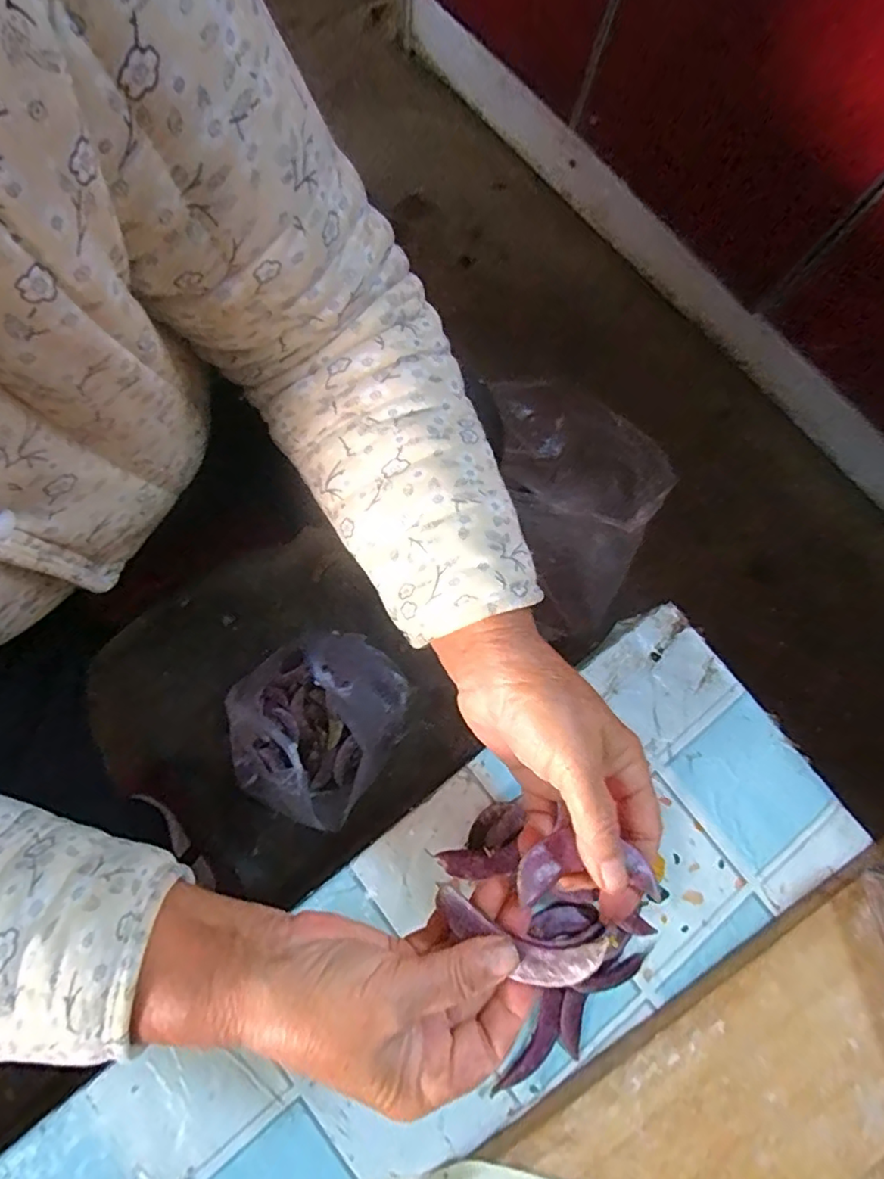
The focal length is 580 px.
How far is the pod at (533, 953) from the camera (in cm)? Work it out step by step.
Edge pixels: (435, 901), (606, 957)
True span: about 8.6 cm
Span in pixels = sqrt((606 - 435)^2 + (957 - 901)^2) = 180 px
Depth = focal length * true span / span in pixels = 580 * 8.6 / 180 = 27.7 cm
